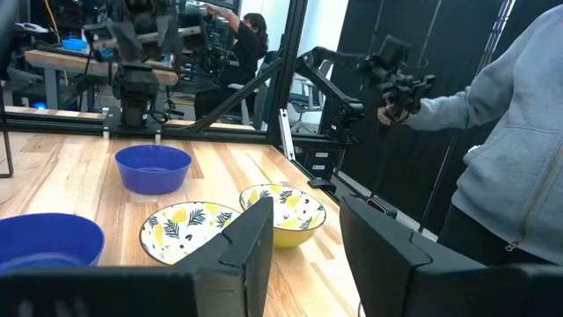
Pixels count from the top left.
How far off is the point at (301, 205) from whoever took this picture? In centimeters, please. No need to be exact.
44 centimeters from the camera.
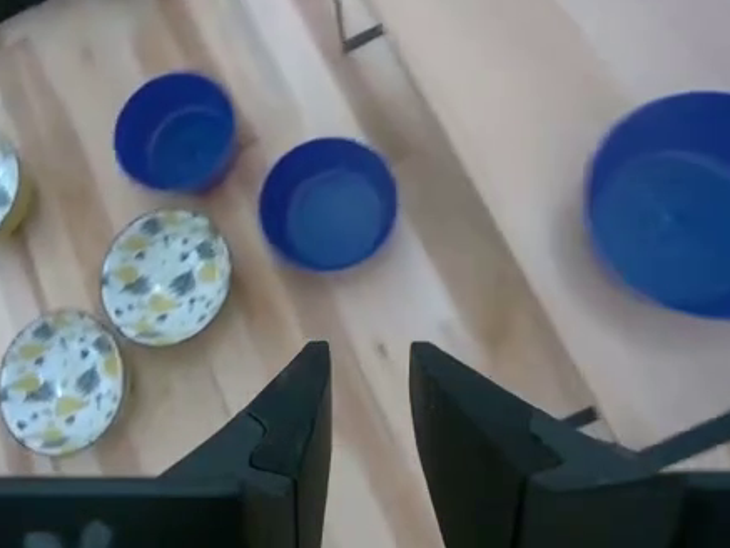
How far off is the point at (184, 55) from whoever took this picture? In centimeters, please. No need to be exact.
56 centimeters from the camera.
